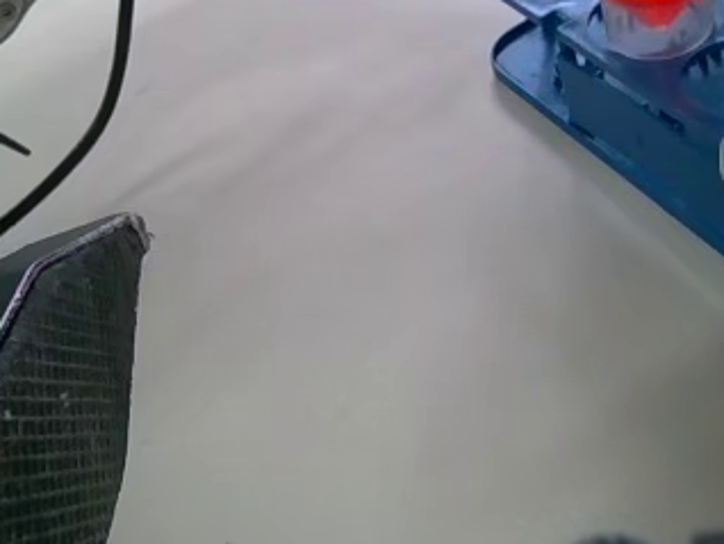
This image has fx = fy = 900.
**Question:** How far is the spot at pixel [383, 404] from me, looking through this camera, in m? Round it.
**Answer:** around 0.23 m

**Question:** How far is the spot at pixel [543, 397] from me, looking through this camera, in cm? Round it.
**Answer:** around 23 cm

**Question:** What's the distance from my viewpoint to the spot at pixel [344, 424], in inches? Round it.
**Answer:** around 9 in

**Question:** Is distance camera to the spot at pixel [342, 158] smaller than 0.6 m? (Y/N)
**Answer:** Y

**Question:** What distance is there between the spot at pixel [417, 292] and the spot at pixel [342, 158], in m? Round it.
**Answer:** around 0.07 m

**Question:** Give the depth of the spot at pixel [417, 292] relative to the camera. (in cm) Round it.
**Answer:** around 25 cm

